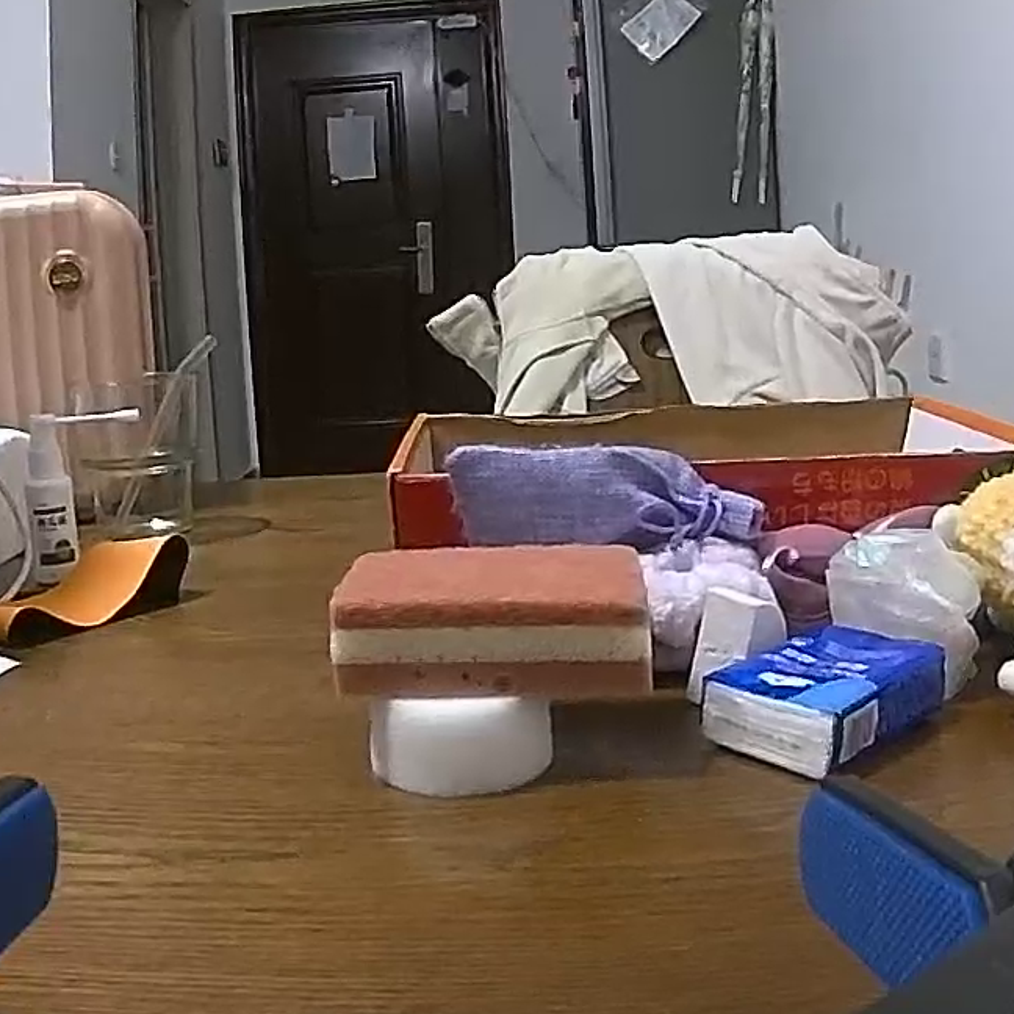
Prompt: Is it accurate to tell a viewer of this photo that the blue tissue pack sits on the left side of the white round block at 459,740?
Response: No.

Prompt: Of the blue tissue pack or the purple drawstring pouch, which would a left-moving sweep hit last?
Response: The purple drawstring pouch.

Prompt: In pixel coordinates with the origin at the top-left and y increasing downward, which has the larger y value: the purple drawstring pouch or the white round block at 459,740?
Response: The white round block.

